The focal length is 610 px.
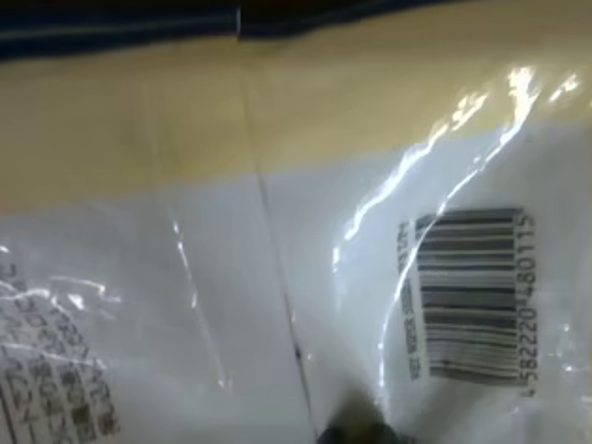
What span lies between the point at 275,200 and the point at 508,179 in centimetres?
3.7

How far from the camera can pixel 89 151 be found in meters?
0.10

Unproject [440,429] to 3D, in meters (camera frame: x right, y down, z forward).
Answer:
(0.025, 0.036, 0.103)

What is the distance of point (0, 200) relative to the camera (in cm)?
10.1

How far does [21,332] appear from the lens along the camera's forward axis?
0.10 m

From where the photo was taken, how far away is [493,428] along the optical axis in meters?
0.10

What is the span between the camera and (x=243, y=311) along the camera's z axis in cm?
10.3

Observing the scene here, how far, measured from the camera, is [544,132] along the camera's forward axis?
9.2 centimetres

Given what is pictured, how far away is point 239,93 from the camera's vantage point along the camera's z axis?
9.3cm

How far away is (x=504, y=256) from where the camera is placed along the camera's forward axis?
96 millimetres

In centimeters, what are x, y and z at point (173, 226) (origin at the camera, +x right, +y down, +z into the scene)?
(-1.9, 0.1, 10.1)

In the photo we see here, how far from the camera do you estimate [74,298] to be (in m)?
0.10

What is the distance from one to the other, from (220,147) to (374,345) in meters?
0.04

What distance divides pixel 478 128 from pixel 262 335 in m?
0.05

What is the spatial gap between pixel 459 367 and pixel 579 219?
0.104 ft

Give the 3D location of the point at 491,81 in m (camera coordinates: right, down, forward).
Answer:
(0.029, -0.021, 0.090)

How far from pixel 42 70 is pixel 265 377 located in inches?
2.35

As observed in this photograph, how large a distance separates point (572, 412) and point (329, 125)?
66mm
